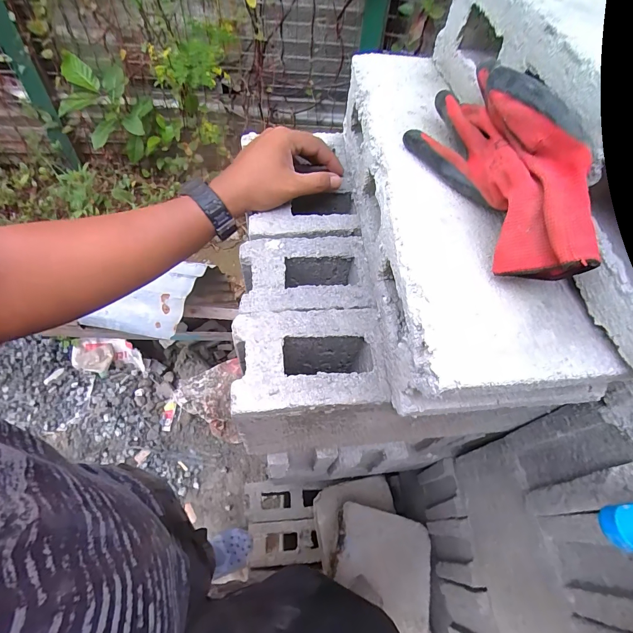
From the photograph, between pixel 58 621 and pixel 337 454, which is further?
pixel 337 454

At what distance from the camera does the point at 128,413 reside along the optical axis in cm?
126.4

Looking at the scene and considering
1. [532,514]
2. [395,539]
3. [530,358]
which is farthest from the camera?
[395,539]

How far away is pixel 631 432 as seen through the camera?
0.997ft

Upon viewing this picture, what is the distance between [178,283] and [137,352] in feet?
1.959

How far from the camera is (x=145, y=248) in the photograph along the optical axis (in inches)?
13.75

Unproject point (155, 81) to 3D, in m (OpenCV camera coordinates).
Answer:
(-0.526, -0.769, 1.121)

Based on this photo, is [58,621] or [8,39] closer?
[58,621]

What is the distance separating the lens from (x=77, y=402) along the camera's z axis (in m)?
1.252

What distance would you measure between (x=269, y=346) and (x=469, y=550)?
21.53 inches

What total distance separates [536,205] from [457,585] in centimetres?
67.9

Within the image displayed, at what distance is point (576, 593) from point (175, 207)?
603 millimetres

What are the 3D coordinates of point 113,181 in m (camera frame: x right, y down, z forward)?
(-0.895, -0.597, 1.512)

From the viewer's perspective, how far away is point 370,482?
2.807 ft

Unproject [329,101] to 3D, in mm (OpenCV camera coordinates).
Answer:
(51, -869, 1382)

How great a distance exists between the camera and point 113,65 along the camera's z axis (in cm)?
126.3

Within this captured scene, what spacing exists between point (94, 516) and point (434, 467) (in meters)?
0.628

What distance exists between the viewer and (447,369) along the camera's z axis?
0.215 m

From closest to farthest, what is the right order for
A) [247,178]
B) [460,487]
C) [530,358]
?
[530,358] < [247,178] < [460,487]

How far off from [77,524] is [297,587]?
0.429 metres

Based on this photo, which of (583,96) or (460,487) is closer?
(583,96)

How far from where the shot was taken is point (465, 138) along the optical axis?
28.6cm

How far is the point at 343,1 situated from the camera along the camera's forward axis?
1.100 m
